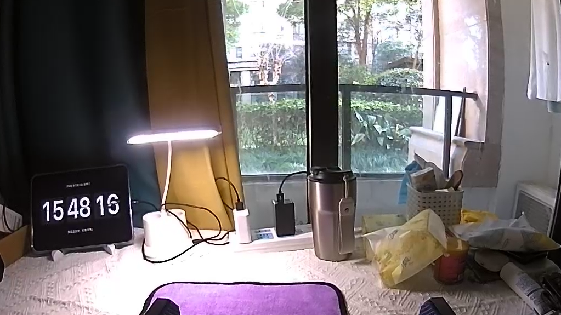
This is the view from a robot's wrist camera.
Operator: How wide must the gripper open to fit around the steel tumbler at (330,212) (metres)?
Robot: Approximately 0.083 metres.
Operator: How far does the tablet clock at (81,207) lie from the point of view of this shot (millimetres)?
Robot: About 643 millimetres from the camera.
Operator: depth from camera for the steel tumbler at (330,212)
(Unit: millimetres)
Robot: The depth is 594 millimetres.
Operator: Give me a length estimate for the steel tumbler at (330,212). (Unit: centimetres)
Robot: It measures roughly 17.3 centimetres.
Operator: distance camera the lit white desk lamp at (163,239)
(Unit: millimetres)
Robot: It's about 655 millimetres away.
